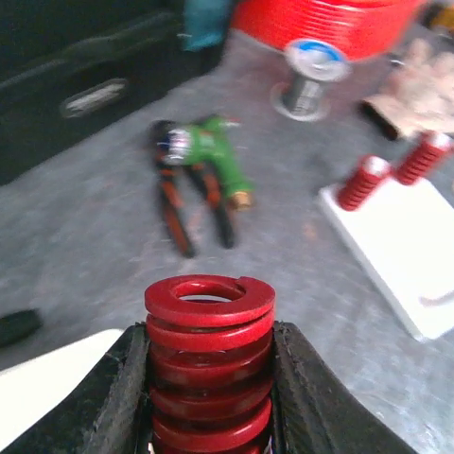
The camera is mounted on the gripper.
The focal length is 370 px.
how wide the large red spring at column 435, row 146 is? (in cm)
The physical width of the large red spring at column 435, row 146 comes out to 2.8 cm.
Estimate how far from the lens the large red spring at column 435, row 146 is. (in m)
From the lens, the large red spring at column 435, row 146 is about 0.348 m away.
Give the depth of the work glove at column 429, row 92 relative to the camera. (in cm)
Looking through the camera, the work glove at column 429, row 92 is about 48.9 cm away.
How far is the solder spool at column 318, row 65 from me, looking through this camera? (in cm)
The range from the camera to the solder spool at column 318, row 65 is 39.7 cm.
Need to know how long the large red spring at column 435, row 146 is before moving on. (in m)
Based on the photo, the length of the large red spring at column 435, row 146 is estimated at 0.063 m.
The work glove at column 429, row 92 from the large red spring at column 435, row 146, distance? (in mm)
The work glove at column 429, row 92 and the large red spring at column 435, row 146 are 192 mm apart.
